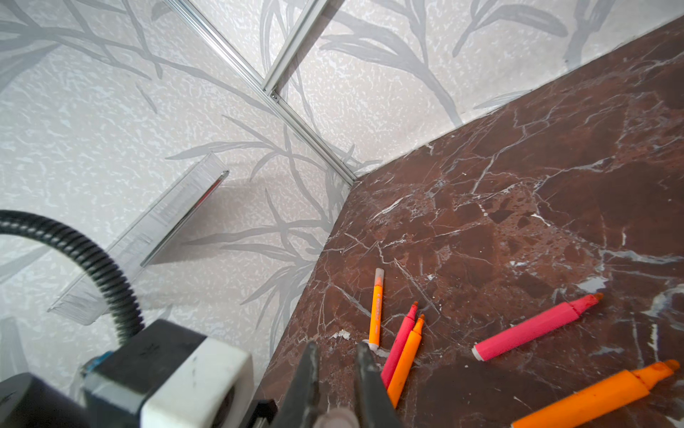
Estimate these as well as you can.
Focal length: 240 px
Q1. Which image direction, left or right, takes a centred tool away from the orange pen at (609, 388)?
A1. left

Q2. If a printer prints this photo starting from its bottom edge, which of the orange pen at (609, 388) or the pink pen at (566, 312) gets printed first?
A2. the orange pen

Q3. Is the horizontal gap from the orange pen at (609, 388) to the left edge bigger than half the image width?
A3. yes

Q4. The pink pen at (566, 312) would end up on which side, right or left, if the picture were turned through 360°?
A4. right

